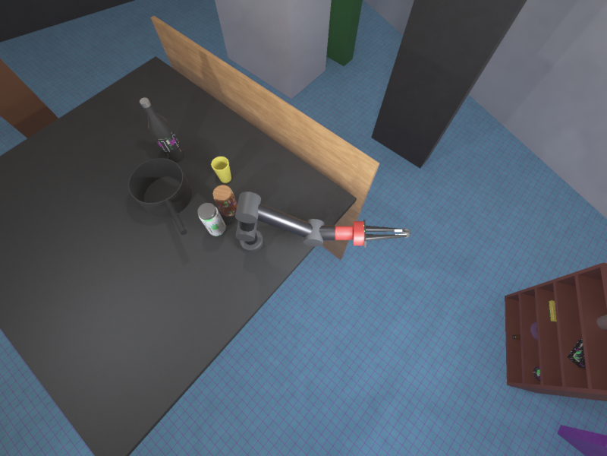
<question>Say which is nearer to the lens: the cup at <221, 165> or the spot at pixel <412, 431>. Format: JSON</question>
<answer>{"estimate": "cup at <221, 165>"}</answer>
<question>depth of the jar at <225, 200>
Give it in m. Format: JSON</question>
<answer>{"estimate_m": 1.09}</answer>
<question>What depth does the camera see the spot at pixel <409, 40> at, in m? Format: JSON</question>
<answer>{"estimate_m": 1.77}</answer>
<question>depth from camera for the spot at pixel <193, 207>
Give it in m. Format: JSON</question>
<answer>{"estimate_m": 1.22}</answer>
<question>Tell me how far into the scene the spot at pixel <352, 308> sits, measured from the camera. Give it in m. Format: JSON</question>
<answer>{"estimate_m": 1.99}</answer>
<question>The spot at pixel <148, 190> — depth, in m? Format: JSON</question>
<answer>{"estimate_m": 1.25}</answer>
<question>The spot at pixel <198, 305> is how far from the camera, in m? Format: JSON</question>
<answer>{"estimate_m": 1.06}</answer>
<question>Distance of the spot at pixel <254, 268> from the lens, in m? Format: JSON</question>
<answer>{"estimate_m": 1.12}</answer>
